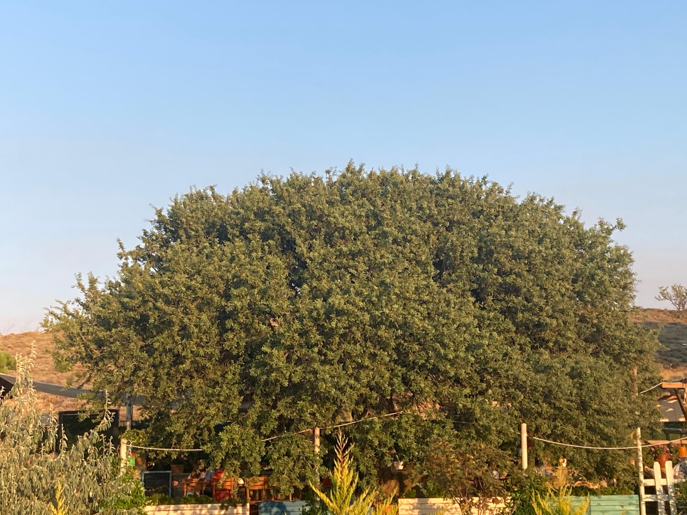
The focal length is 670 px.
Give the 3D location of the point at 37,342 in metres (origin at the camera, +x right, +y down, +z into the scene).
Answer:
(-29.59, 8.23, 64.38)

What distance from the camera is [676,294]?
7544cm

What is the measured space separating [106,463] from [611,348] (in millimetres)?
20310

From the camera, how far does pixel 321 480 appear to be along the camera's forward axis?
23.4 meters

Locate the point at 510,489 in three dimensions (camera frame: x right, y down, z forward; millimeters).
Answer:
(5489, 7654, 21922)

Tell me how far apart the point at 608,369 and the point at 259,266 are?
13.7 metres

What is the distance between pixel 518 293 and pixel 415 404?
6.90m

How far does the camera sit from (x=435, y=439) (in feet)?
71.0

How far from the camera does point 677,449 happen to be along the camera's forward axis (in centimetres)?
2764

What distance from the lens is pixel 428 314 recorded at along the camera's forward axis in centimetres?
2439

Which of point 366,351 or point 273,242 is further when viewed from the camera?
point 273,242

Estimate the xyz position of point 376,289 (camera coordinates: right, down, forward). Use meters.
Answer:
(1.16, 1.13, 23.28)

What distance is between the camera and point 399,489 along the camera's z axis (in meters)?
24.6

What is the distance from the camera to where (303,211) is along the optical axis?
27.5 metres

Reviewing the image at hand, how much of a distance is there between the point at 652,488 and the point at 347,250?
14396mm

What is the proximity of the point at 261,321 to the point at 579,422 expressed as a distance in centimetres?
1181

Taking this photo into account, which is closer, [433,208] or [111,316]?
[111,316]

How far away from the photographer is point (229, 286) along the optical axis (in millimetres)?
24531

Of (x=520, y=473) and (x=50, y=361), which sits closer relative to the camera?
(x=520, y=473)

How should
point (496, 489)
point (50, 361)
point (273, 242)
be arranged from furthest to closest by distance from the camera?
point (50, 361) → point (273, 242) → point (496, 489)

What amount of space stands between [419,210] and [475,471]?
11.9m

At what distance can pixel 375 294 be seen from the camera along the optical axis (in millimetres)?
23031

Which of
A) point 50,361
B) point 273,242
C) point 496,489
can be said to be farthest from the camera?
point 50,361
